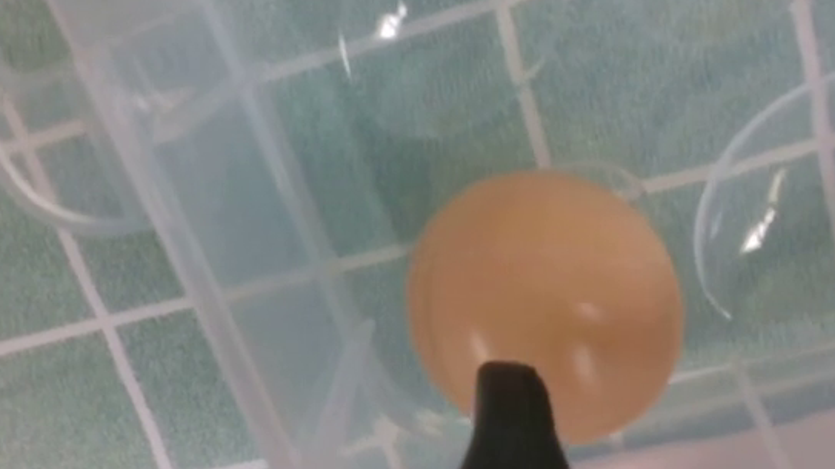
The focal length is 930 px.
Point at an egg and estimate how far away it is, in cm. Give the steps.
Location: (538, 271)
Edge pixels: (411, 262), (681, 341)
Span in pixels = sqrt((681 - 411)^2 + (341 - 262)^2) = 281 px
Actual span ≈ 4.4 cm
Distance = focal length * actual span / span in pixels = 930 * 4.4 / 281 = 14.6 cm
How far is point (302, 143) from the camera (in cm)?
17.8
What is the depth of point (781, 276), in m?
0.177
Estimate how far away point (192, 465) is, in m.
0.210
